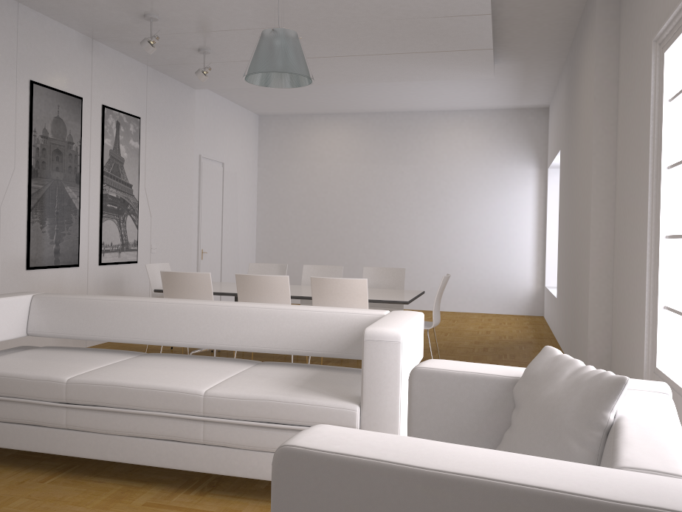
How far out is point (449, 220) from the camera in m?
11.4

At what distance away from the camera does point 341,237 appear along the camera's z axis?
39.0 feet

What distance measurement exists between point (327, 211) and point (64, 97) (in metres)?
6.04

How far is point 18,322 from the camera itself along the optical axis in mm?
3970

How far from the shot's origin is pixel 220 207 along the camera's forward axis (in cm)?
1062

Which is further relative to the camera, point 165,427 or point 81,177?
point 81,177

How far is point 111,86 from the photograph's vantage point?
7309mm

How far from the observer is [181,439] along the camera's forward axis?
3128 mm

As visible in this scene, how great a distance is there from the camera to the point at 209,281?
18.3 ft

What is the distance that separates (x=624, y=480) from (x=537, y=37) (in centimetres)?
685

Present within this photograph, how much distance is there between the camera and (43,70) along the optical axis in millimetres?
6216

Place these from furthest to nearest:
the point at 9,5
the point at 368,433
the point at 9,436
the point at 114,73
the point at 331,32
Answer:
the point at 114,73 > the point at 331,32 > the point at 9,5 > the point at 9,436 > the point at 368,433

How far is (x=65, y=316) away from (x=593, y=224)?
4.09 metres

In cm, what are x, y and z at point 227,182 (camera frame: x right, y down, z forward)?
(-190, -124, 1093)

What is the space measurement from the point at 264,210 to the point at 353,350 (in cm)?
892

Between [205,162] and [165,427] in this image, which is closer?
[165,427]

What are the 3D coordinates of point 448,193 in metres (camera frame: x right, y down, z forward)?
(1.87, -1.10, 11.41)

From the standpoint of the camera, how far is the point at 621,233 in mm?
5087

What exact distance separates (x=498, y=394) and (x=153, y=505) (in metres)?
1.81

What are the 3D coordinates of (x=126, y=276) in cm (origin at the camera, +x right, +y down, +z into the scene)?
(-255, 25, 776)

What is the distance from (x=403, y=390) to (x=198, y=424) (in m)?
0.99

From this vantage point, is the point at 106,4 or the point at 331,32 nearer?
the point at 106,4

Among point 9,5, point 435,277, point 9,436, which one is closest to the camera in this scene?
point 9,436
